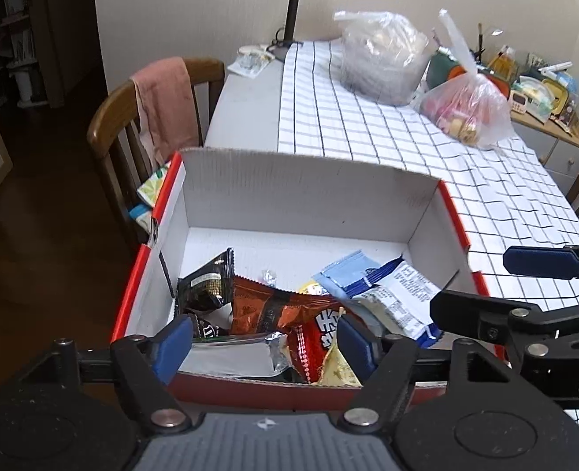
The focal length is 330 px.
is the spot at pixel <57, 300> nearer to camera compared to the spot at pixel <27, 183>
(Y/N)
Y
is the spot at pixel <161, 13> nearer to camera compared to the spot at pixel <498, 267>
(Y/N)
N
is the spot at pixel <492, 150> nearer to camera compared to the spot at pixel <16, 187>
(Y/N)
Y
